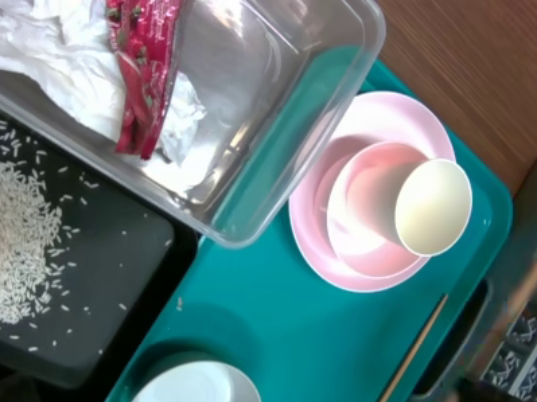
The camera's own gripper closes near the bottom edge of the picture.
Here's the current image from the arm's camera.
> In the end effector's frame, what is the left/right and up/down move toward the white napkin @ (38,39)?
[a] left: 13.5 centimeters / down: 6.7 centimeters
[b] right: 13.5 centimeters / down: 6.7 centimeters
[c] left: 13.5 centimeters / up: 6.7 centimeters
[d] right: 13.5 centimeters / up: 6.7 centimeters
c
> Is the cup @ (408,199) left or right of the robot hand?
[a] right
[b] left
a
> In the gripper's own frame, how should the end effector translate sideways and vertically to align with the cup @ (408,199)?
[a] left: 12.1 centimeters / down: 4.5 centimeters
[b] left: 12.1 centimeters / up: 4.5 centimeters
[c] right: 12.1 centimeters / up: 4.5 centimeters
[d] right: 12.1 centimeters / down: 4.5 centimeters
d
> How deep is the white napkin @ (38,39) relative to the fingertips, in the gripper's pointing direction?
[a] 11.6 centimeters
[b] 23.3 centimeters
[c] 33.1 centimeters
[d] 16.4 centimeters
b
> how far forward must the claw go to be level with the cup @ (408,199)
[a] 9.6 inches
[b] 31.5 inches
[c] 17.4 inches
a
